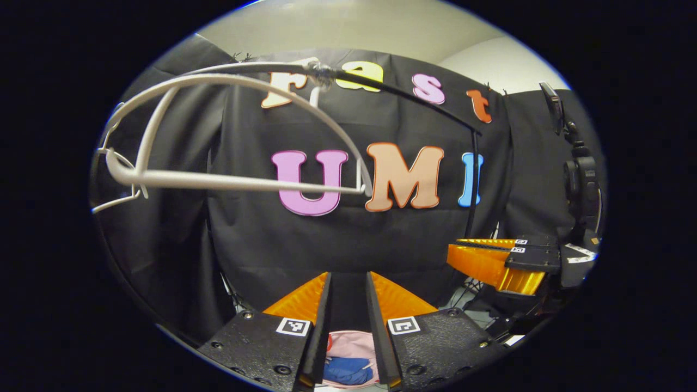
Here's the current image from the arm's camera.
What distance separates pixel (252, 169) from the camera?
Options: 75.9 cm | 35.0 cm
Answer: 35.0 cm
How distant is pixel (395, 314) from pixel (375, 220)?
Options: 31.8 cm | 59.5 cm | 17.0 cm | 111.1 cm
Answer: 31.8 cm
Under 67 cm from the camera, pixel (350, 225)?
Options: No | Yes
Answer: Yes
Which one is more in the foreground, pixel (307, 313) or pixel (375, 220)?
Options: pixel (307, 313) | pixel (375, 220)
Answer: pixel (307, 313)
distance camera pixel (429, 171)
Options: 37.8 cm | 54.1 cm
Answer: 37.8 cm
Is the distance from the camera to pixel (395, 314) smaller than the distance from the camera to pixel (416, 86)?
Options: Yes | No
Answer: Yes
